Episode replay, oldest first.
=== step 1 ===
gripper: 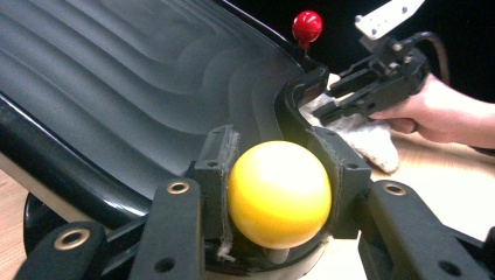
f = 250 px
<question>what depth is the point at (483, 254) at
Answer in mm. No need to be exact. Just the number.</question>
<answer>60</answer>
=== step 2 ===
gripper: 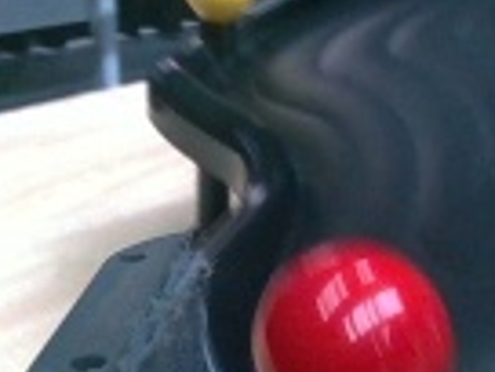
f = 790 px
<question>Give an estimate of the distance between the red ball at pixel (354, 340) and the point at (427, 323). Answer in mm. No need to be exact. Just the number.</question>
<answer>14</answer>
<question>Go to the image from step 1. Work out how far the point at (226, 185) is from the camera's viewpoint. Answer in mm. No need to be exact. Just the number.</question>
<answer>84</answer>
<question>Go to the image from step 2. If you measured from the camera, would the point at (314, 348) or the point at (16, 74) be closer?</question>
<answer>point at (314, 348)</answer>
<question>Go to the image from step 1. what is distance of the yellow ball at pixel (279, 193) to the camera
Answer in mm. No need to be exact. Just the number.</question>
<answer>76</answer>
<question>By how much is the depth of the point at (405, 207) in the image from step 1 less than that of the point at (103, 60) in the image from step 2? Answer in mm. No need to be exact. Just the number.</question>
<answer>1927</answer>
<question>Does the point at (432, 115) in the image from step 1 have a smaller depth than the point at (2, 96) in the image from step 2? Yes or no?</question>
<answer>Yes</answer>
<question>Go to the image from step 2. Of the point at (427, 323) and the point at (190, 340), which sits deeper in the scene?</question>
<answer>point at (427, 323)</answer>
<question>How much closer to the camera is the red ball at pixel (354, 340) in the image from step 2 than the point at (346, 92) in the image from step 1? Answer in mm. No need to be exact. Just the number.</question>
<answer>209</answer>
